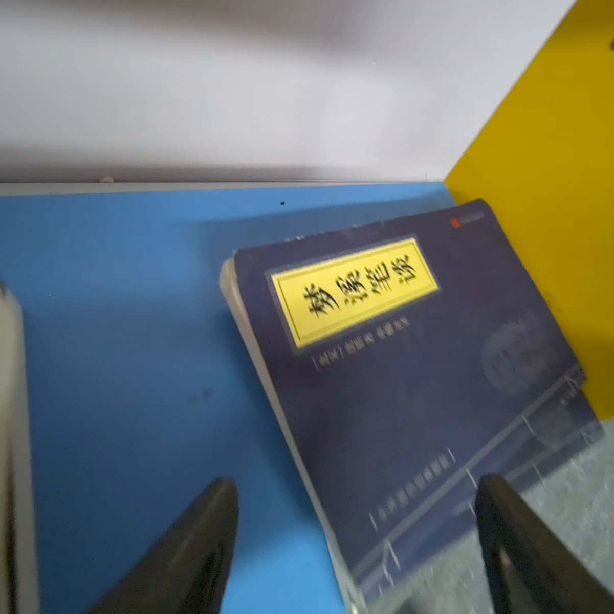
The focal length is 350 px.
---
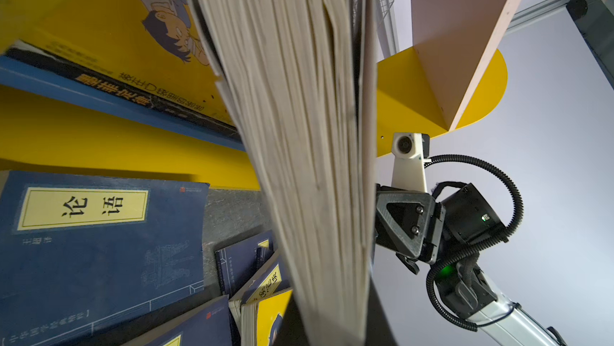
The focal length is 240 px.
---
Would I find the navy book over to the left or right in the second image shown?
Left
